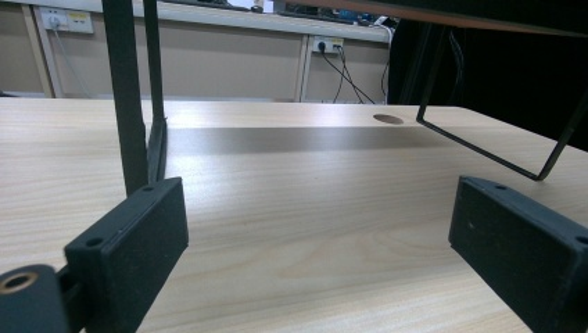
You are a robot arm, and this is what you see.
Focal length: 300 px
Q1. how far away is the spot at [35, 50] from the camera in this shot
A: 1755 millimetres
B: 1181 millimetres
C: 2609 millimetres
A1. B

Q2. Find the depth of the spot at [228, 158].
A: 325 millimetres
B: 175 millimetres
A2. A

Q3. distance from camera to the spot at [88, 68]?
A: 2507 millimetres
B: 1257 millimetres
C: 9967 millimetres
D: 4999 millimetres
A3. B

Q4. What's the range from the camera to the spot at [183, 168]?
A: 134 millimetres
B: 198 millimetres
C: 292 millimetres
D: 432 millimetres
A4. C

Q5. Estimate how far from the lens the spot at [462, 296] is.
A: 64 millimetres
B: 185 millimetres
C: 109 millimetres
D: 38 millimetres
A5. B

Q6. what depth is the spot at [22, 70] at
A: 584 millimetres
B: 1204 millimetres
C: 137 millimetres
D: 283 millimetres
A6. B

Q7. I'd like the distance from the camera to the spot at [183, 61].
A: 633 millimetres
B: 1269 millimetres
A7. B

